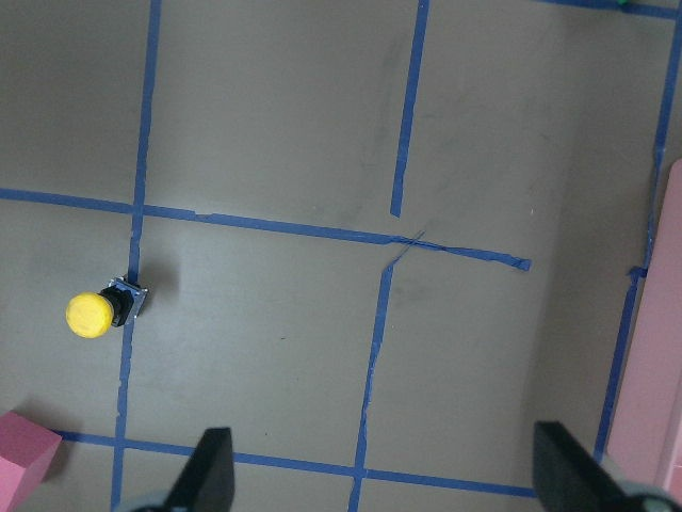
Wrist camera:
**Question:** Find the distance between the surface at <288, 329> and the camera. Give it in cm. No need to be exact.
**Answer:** 48 centimetres

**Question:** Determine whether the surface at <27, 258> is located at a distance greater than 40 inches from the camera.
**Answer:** No

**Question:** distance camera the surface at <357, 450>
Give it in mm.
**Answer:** 497 millimetres

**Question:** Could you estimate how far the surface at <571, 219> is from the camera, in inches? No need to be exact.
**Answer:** 18 inches

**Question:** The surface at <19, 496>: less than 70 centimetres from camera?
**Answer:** Yes

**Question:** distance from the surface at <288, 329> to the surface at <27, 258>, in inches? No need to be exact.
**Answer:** 10 inches

